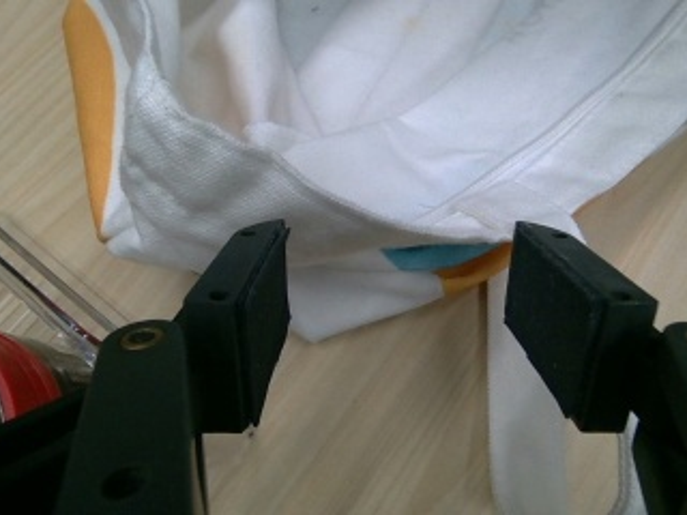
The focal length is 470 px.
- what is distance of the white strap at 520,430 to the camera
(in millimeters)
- 152 millimeters
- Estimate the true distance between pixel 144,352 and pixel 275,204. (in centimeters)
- 4.9 centimeters
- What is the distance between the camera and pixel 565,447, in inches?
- 5.8 inches
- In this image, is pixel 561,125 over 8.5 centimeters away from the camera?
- yes
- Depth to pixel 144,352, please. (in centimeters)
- 7.0 centimeters
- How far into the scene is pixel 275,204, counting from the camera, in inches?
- 4.3 inches
